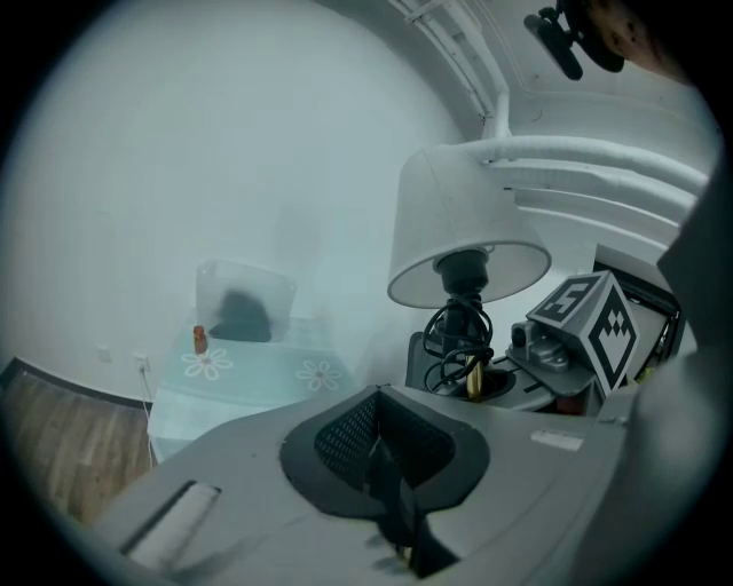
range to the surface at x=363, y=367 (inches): 52.1
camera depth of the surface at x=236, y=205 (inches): 23.6
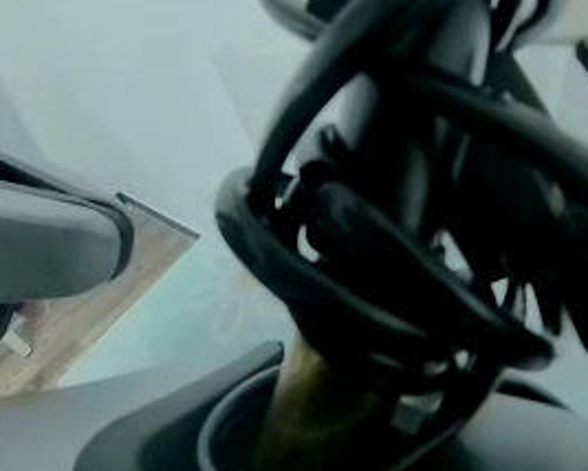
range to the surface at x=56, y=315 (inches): 57.0
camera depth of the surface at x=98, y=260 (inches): 3.4
